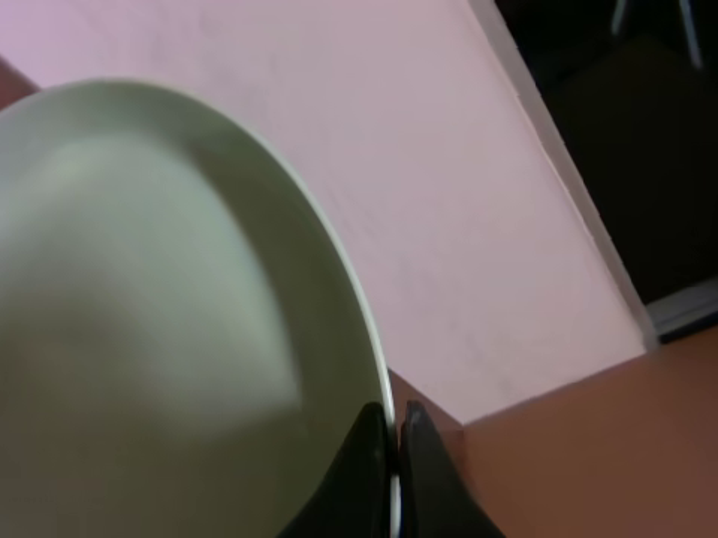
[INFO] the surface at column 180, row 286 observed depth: 0.135 m
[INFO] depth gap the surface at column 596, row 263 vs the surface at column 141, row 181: 0.513 m
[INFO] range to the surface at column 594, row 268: 0.654 m
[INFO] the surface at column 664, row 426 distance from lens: 0.691 m
